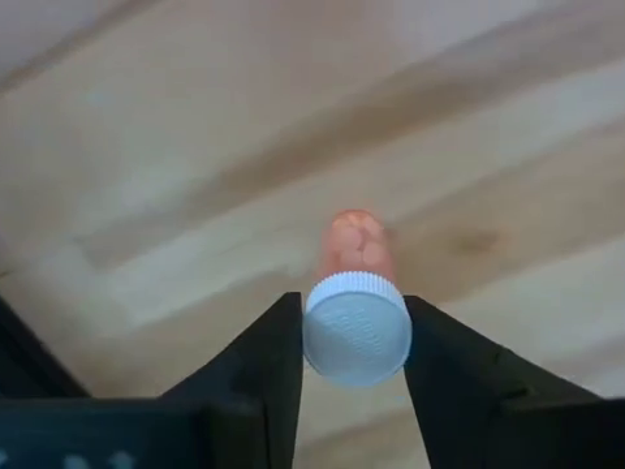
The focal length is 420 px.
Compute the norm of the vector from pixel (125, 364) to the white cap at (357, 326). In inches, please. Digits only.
5.5
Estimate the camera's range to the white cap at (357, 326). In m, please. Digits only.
0.091
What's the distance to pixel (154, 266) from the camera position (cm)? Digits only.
16.7
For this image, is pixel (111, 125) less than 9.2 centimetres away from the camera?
No
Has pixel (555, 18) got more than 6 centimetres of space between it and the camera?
Yes
